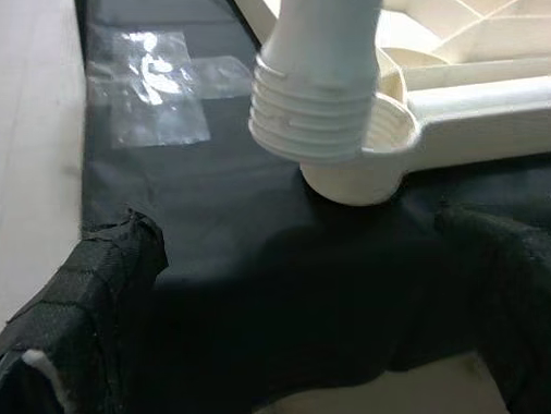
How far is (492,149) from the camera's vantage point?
0.240 m

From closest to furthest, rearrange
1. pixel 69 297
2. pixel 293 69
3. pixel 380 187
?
1. pixel 69 297
2. pixel 293 69
3. pixel 380 187

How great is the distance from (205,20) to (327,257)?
26.2 centimetres

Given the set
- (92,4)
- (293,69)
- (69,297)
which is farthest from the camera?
(92,4)

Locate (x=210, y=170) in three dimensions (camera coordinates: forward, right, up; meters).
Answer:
(0.234, -0.034, 0.019)

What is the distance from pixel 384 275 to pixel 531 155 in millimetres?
139

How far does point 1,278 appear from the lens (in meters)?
0.957

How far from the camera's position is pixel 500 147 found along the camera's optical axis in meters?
0.241

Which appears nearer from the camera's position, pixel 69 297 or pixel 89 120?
pixel 69 297

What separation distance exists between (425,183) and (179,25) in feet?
0.792

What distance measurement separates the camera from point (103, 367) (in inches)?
2.83

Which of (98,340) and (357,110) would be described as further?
(357,110)

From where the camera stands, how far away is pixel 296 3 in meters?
0.154

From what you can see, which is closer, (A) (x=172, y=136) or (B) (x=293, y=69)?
(B) (x=293, y=69)

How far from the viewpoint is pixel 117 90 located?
27.7 cm

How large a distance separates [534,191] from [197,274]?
191 mm

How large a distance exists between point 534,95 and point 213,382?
0.227 m

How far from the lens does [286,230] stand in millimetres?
210

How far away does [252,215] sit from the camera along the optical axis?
0.702ft

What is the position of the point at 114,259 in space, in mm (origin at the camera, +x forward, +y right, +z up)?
(78, -28, -9)

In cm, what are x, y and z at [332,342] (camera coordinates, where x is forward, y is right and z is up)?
(21.9, 2.8, -6.6)

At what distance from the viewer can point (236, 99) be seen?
285mm

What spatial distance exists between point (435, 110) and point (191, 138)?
136 mm
